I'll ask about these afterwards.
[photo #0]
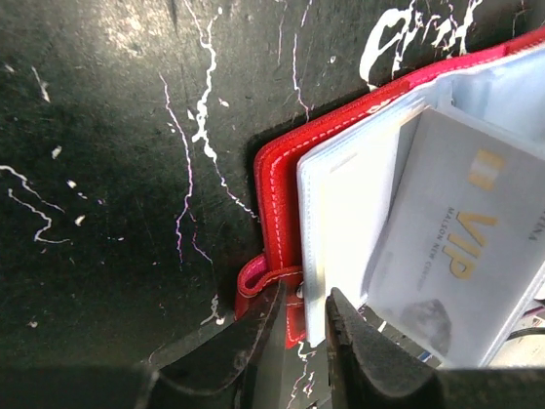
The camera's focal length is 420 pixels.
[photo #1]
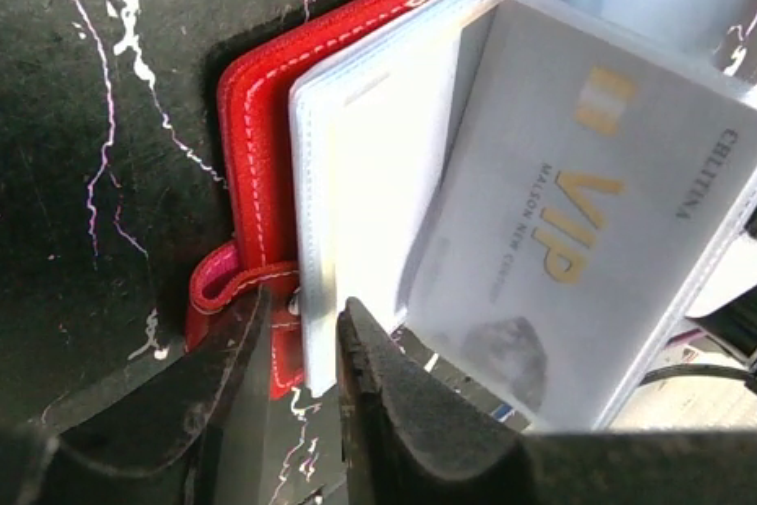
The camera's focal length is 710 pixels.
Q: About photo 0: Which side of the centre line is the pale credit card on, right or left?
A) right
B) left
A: A) right
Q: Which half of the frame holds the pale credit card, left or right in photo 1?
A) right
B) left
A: A) right
